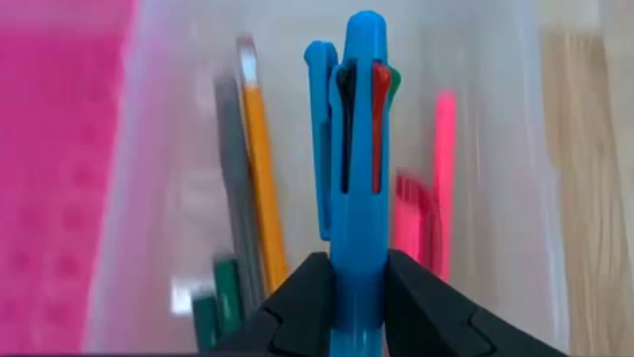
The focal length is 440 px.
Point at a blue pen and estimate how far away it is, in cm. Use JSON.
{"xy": [351, 206], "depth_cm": 9.2}
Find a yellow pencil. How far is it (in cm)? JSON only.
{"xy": [253, 101], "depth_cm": 15.8}
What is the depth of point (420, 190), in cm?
15.2
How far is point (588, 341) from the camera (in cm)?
15.3
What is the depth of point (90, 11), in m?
0.169
